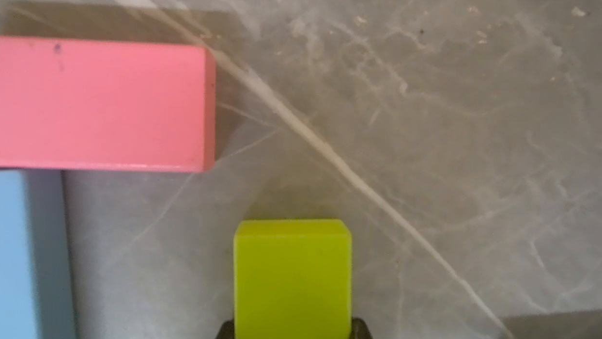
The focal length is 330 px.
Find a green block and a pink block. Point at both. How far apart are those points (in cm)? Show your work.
Green block: pixel (291, 254), depth ≈ 7.8 cm
Pink block: pixel (45, 103), depth ≈ 7.6 cm
Offset across the image ≈ 6.7 cm
Depth offset = 7.8 - 7.6 = 0.2 cm
Distance = sqrt(offset across the image^2 + depth offset^2) = sqrt(6.7^2 + 0.2^2) = 6.7 cm
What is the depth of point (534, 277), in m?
0.10
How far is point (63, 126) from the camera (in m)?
0.08
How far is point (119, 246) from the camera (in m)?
0.09
